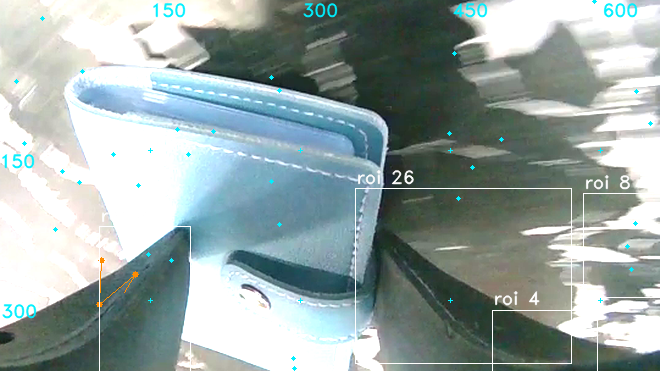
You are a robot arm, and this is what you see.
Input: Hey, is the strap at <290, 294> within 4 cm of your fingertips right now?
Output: Yes
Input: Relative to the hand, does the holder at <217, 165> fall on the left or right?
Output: Going by the photo, left.
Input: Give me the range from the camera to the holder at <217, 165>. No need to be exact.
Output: The depth is 12 cm.
